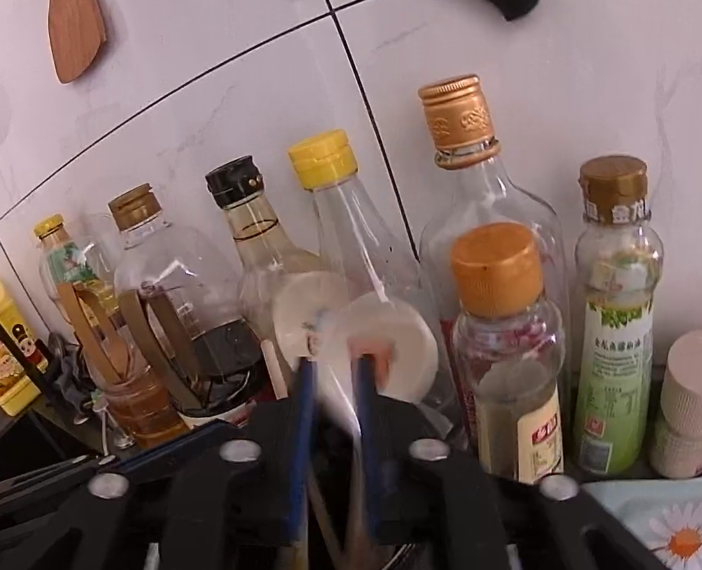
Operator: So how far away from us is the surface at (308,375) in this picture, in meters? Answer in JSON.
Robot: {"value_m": 0.113}
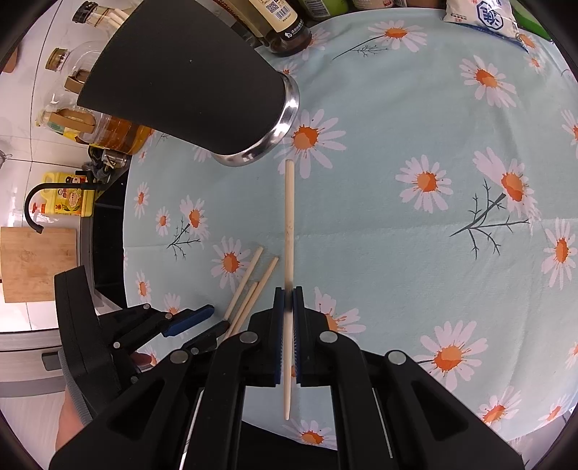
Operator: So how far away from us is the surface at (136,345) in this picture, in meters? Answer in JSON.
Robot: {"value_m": 0.149}
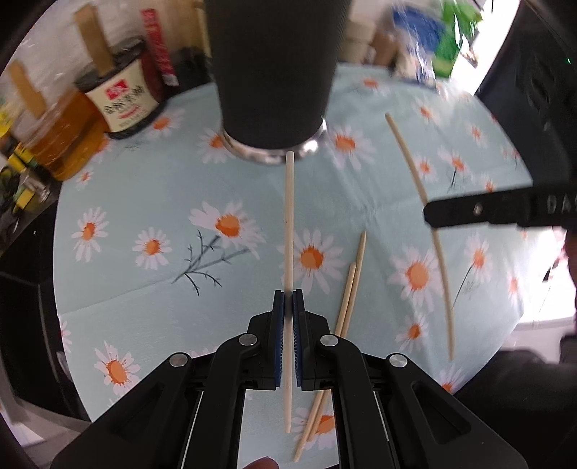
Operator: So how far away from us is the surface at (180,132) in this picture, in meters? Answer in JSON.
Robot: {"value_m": 0.215}
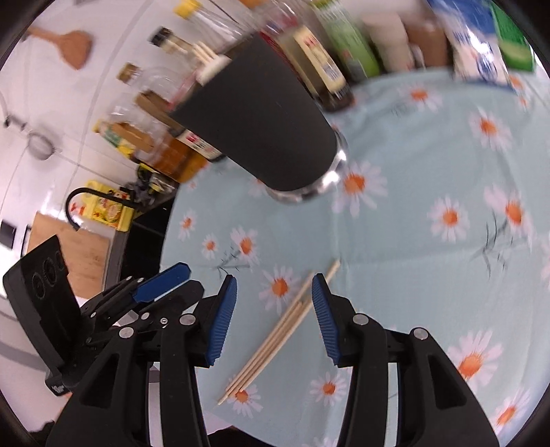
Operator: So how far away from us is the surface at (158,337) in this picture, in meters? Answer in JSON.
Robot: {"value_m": 0.068}
